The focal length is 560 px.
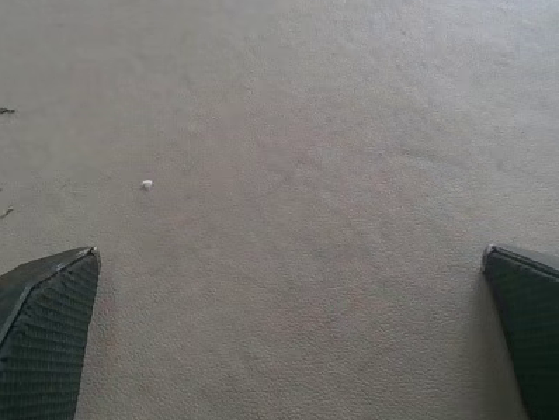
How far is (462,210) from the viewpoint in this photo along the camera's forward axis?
11.6cm

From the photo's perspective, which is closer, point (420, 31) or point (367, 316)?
point (367, 316)

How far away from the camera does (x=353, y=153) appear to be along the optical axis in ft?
0.404

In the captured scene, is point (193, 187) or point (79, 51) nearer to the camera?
point (193, 187)

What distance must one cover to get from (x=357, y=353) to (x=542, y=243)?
0.149ft

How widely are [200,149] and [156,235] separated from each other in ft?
0.076

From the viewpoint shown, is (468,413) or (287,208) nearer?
(468,413)

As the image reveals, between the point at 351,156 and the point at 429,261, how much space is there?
0.029 meters

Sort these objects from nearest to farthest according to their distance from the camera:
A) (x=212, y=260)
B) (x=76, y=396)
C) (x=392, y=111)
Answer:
(x=76, y=396) < (x=212, y=260) < (x=392, y=111)

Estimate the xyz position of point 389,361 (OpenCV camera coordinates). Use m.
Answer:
(0.019, 0.026, 0.095)

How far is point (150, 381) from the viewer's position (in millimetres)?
92

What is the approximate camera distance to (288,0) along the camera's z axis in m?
0.155

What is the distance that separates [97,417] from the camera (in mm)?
87

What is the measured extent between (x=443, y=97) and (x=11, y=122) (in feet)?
0.330

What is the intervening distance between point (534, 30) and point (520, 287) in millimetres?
91

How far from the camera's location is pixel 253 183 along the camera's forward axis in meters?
0.118

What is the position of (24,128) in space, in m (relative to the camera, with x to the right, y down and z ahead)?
(-0.058, -0.019, 0.124)

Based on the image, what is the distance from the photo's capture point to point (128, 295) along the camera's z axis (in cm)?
10.2

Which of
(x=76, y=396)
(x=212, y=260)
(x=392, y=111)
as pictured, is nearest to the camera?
(x=76, y=396)

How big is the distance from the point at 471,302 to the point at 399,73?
0.203 ft

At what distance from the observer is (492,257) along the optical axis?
0.308 feet

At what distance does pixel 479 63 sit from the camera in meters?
0.142

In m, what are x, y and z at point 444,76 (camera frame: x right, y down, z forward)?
(0.040, -0.032, 0.139)
